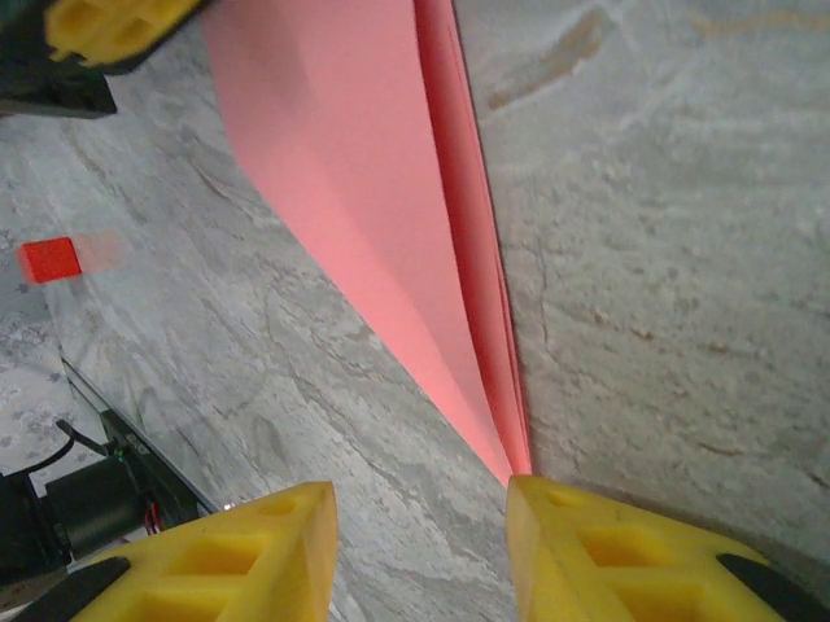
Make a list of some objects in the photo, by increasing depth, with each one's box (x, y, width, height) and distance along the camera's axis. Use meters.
- pink folded paper: [202, 0, 328, 483], 0.116 m
- red block: [17, 237, 65, 47], 0.370 m

